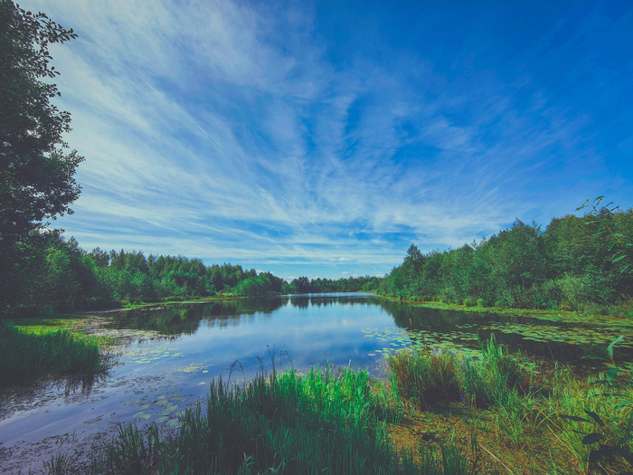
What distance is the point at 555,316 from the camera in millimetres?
20250

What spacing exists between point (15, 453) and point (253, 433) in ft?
16.2

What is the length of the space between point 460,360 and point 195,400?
8435 millimetres

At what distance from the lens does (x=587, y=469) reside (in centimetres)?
331

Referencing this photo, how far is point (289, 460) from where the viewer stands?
321cm

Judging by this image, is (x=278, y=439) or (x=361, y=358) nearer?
(x=278, y=439)

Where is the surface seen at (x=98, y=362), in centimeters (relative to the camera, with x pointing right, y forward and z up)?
(-865, 988, -495)

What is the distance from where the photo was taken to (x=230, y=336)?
1823cm

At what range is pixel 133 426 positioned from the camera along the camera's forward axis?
582cm

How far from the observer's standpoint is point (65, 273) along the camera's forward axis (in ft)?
95.9

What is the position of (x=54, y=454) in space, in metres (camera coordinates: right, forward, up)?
(-4.95, 4.71, -4.10)

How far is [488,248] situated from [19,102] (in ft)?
150

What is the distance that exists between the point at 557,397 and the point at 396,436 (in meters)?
3.77

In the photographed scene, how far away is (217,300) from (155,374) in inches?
2578

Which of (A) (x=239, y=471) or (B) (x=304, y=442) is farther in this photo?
(B) (x=304, y=442)

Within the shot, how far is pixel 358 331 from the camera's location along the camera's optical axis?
61.2ft

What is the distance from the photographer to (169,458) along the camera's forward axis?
3654 mm

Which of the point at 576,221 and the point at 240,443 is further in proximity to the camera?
the point at 576,221

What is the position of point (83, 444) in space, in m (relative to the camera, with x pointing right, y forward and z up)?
(-4.68, 5.01, -4.16)

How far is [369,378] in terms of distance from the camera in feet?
22.7

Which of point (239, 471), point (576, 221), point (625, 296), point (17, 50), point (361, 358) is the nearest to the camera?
point (239, 471)

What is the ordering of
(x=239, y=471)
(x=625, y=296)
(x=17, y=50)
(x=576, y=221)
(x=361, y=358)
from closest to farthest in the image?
(x=239, y=471)
(x=17, y=50)
(x=361, y=358)
(x=625, y=296)
(x=576, y=221)

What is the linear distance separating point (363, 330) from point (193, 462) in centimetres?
1670
